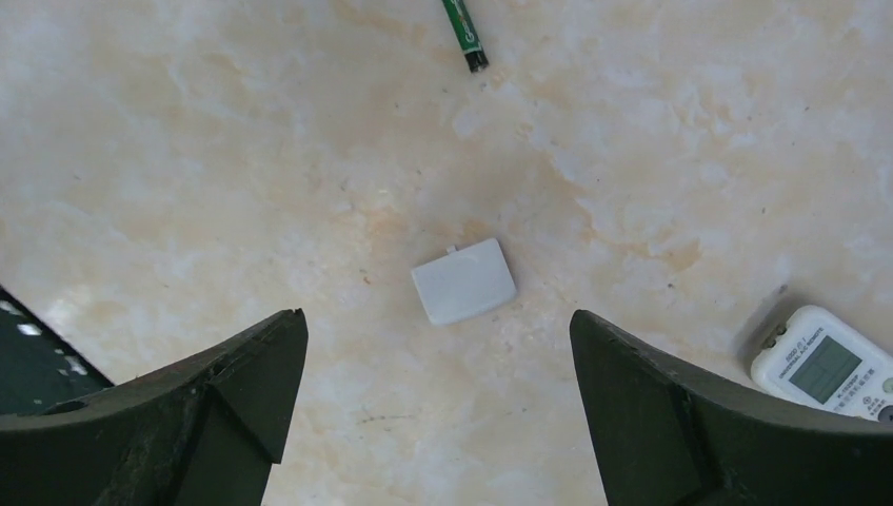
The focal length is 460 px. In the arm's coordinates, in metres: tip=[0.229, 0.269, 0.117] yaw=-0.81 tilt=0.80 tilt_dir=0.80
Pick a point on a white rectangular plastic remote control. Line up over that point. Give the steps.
White rectangular plastic remote control: at (819, 368)
Going straight down, the gripper lands at: (443, 281)
Error right in the image ≈ 0.190 m
Error up in the image ≈ -0.040 m
Image right, in the arm's axes = (cos(yaw), sin(yaw)) = (cos(-0.81), sin(-0.81)) = (0.689, -0.724)
Image up, in the arm's axes = (-sin(yaw), cos(yaw)) = (0.724, 0.689)
Move = error right × image right + error up × image up = 0.190 × (0.689, -0.724) + (-0.040) × (0.724, 0.689) = (0.102, -0.165) m
Goal = tip + move = (0.229, 0.269) + (0.102, -0.165) = (0.331, 0.104) m
Distance to move = √(0.102² + (-0.165)²) = 0.194 m
Lined up already (within 0.02 m)? 0.194 ≥ 0.02, so no
